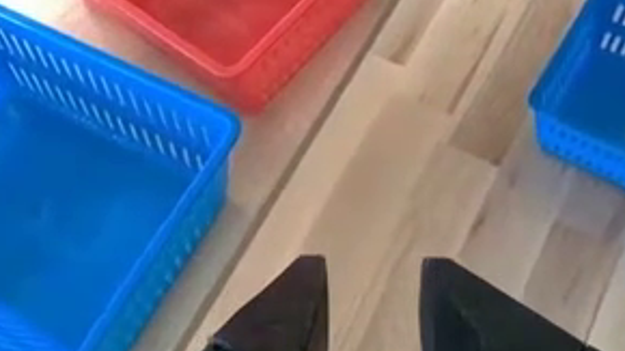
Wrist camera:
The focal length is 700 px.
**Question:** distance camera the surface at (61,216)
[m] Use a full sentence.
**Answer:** The camera's distance to the surface at (61,216) comes out to 0.309m.

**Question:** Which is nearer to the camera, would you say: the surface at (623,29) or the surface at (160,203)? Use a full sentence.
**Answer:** Of the surface at (623,29) and the surface at (160,203), the lower depth value goes to the surface at (160,203).

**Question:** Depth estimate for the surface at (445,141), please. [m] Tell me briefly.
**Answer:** The camera depth at the surface at (445,141) is 0.470m.

